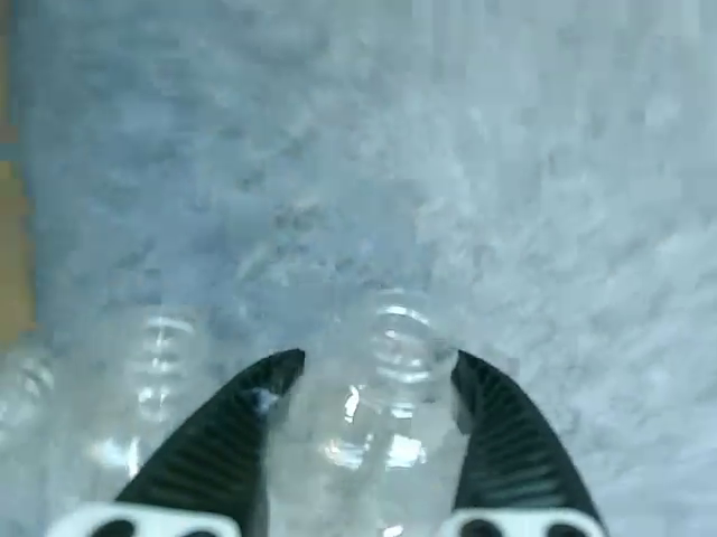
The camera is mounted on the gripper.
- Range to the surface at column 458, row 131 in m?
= 0.112
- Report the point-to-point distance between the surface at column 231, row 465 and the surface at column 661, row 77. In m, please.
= 0.115
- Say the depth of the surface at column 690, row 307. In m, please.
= 0.127
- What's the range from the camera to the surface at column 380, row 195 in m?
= 0.117
